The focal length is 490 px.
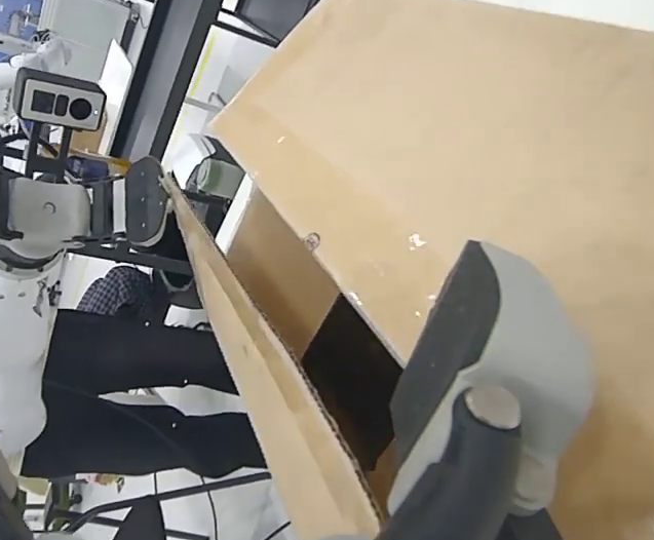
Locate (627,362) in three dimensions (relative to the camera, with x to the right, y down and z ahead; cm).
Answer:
(7.3, 2.3, 13.7)

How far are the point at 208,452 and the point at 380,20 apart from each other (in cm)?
103.6

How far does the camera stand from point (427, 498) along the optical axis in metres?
0.073

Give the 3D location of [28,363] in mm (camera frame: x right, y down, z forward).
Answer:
(-321, 109, 501)

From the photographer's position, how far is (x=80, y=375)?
910 mm

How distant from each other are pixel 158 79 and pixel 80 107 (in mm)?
512

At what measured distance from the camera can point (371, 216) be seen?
20.2cm

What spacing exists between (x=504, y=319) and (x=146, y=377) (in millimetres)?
1017

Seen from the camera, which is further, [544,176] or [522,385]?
[544,176]

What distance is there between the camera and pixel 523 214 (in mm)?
168

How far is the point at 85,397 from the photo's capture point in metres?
0.910

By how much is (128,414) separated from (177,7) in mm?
777

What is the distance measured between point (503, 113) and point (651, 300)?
0.081 metres

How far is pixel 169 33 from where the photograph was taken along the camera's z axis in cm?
80.7

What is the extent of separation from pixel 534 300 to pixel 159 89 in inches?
31.84

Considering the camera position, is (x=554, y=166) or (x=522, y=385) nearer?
(x=522, y=385)

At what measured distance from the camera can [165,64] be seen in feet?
2.579

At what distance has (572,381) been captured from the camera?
8.5 cm

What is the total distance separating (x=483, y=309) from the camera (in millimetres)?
92

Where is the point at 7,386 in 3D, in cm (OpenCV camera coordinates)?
(-35.2, 13.7, 51.0)
